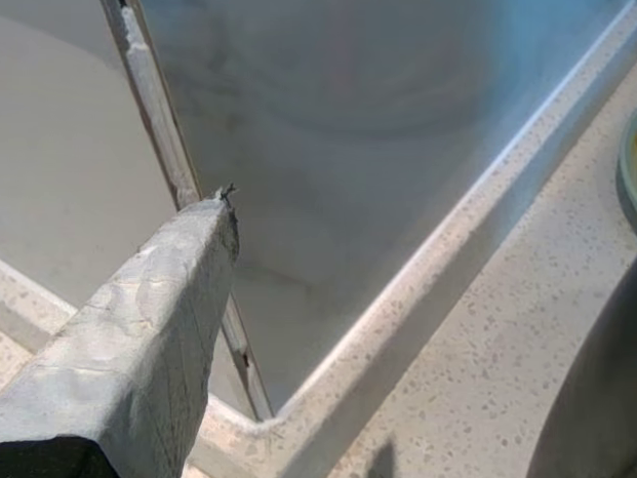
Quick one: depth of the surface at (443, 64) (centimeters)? 25.8 cm
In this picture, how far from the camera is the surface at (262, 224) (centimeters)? 19.9 cm
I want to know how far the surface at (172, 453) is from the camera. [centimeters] 10.7 cm
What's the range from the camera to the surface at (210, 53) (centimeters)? 15.8 cm
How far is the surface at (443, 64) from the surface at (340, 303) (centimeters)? 10.2 cm
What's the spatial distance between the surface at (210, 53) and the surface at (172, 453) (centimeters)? 9.1 cm
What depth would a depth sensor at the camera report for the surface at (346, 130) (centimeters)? 21.9 cm
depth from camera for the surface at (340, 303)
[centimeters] 26.3 cm
